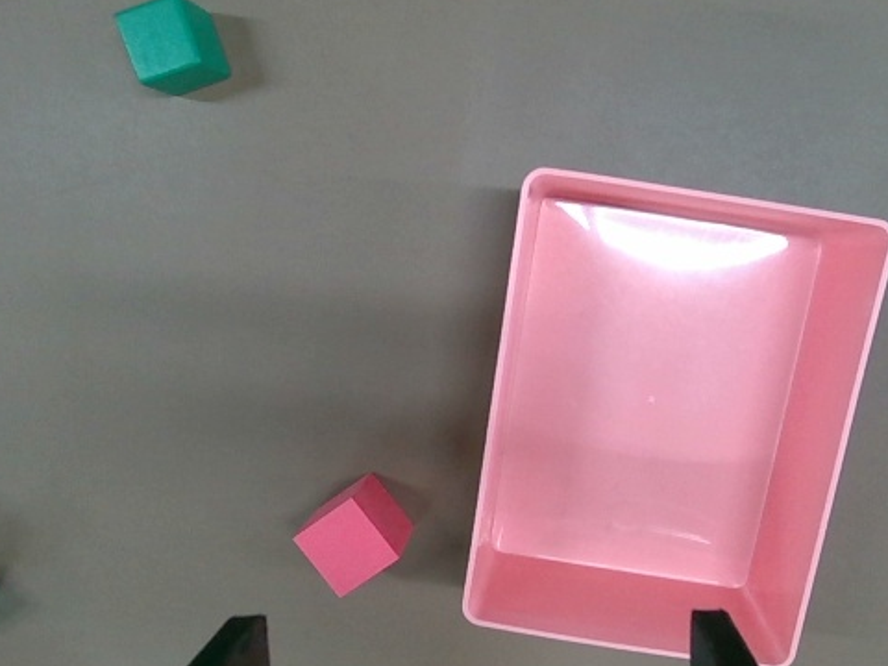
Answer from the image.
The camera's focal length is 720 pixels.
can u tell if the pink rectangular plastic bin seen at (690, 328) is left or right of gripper right
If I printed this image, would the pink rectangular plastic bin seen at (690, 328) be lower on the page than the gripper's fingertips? no
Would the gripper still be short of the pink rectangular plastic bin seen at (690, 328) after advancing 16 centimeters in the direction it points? yes
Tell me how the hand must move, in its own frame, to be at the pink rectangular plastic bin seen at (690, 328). 14.2 centimeters right, 4.1 centimeters up and 40.2 centimeters forward
